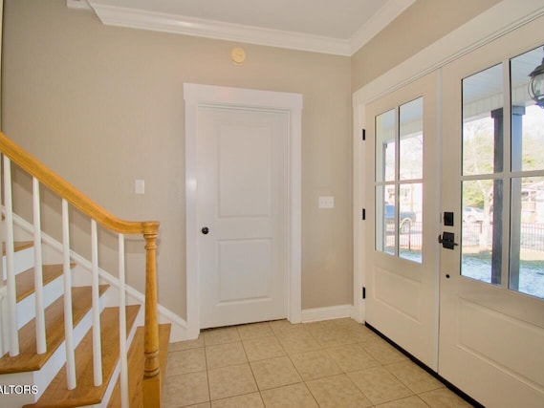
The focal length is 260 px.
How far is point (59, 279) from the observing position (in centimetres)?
172

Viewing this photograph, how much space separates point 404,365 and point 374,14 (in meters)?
2.70

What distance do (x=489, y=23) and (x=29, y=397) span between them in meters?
2.90

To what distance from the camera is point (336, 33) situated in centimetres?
239

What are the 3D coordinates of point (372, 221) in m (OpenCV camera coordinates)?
(0.89, 0.15, 2.38)

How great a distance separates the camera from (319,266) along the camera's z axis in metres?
2.56

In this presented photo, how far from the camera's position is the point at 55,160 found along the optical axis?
1906mm

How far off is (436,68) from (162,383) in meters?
2.71

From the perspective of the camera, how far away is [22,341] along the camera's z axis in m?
1.24

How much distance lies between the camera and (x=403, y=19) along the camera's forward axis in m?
1.97

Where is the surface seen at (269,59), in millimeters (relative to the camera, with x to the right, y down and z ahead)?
(-33, -1314, 2357)

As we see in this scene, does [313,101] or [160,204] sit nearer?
[160,204]

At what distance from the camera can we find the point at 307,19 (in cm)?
218

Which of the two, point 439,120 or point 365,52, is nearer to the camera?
point 439,120

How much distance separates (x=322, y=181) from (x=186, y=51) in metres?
1.66

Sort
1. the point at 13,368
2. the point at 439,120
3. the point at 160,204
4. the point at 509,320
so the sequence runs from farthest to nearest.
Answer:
the point at 160,204
the point at 439,120
the point at 509,320
the point at 13,368

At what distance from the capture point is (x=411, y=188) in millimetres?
1970

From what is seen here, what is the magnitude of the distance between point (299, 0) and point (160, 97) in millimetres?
1314

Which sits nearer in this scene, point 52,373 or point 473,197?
point 52,373

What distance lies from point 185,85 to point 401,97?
1.71m

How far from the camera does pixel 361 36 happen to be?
7.78 ft

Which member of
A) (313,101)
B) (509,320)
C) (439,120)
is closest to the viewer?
(509,320)

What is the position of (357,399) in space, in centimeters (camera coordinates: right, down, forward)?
(50, 117, 157)
